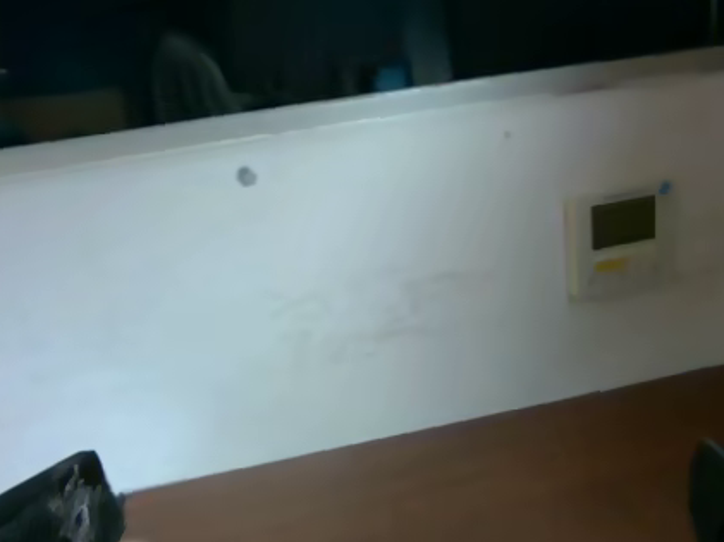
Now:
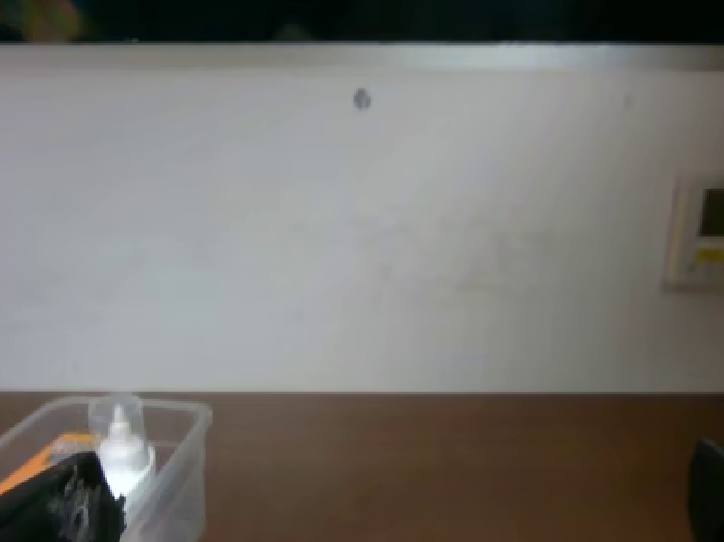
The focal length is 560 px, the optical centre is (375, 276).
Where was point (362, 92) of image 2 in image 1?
[245, 168]
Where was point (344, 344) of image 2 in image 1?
[275, 413]
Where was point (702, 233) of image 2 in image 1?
[595, 247]
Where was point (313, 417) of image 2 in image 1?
[256, 496]
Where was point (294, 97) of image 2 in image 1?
[176, 182]
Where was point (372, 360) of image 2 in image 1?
[305, 422]
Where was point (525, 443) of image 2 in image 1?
[464, 482]
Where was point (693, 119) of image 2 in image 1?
[570, 143]
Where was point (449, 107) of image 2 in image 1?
[336, 168]
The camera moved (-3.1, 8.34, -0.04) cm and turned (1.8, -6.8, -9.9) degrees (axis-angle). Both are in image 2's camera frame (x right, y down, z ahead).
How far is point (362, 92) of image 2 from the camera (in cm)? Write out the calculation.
Match in image 1: (245, 168)
Lens distortion: small
Without the rotation = (245, 168) rotated by (-1.8, 6.8, 9.9) degrees = (332, 173)
Disparity in y = 173 - 92 = 81 px
Pixels from centre = 173 - 276 = -103 px
Depth = (focal length · move down - pixels from centre · move ahead) / disparity = (560 · 8.34 - (-103) · (-0.04)) / 81 = (4670.4 - 4.12) / 81 = 4666.28 / 81 = 57.6 cm
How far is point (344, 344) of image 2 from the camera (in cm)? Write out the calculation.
Match in image 1: (275, 413)
Lens distortion: small
Without the rotation = (275, 413) rotated by (-1.8, 6.8, 9.9) degrees = (318, 416)
Disparity in y = 416 - 344 = 72 px
Pixels from centre = 416 - 276 = 140 px
Depth = (focal length · move down - pixels from centre · move ahead) / disparity = (560 · 8.34 - 140 · (-0.04)) / 72 = (4670.4 - (-5.6)) / 72 = 4676 / 72 = 64.9 cm
